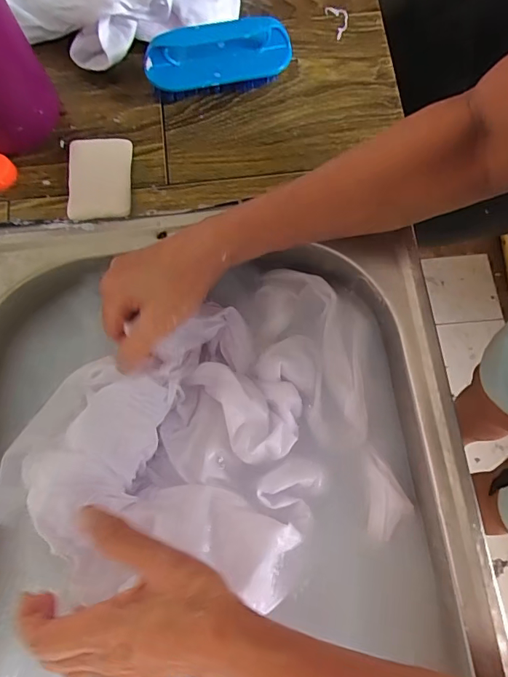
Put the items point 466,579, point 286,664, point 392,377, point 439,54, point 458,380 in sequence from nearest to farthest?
1. point 286,664
2. point 466,579
3. point 392,377
4. point 439,54
5. point 458,380

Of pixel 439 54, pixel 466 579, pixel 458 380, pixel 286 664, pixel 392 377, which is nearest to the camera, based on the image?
pixel 286 664

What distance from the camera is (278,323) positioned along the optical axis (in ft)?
1.267

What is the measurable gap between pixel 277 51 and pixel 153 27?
0.117 m

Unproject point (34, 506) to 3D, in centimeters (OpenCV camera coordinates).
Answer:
(-15.3, 11.7, 31.0)

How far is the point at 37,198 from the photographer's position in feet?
1.269

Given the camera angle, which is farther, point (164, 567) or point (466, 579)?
point (466, 579)

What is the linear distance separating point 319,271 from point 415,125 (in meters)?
0.144

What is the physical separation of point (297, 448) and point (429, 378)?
4.57 inches

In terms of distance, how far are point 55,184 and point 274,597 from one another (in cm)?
38.2

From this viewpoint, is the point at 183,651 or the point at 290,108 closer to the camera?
the point at 183,651

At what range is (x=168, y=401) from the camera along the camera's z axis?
0.357 meters

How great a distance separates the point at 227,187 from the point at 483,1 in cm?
76.1

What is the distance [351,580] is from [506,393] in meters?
0.388

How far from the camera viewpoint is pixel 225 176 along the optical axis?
391mm

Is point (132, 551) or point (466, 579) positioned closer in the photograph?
point (132, 551)

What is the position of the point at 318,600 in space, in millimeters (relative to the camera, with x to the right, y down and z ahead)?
(48, 196, 332)

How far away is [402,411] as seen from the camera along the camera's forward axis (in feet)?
1.226

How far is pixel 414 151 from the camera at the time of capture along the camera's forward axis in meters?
0.292

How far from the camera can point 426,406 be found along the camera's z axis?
12.94 inches

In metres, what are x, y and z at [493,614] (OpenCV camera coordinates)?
(0.157, 0.180, 0.291)

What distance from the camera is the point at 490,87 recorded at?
0.910ft

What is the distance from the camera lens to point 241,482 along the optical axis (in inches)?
13.81
